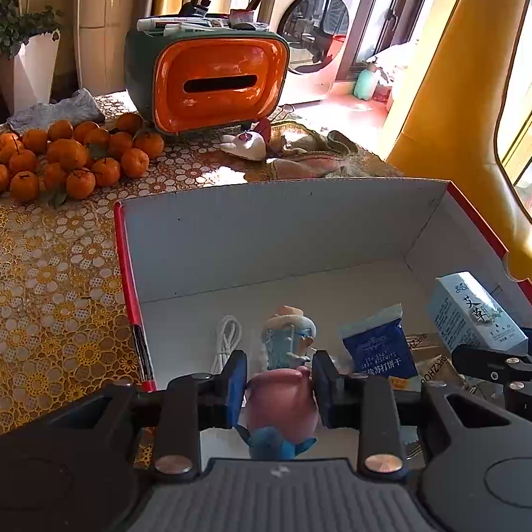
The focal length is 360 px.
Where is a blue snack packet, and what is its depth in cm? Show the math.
Location: (378, 349)
Edges: (353, 360), (408, 346)
Size in the image = √((408 - 353)² + (360 - 346)²) = 57 px
Physical size ≈ 4.0 cm
Distance from the camera = focal length · physical size / size in the image = 360 · 4.0 / 57 = 25.3 cm
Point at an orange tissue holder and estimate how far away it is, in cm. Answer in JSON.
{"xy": [211, 79], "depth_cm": 38.2}
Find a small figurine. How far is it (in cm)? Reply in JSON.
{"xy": [282, 385], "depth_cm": 12.6}
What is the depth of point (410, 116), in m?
0.595
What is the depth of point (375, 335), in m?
0.242
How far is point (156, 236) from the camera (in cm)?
22.5
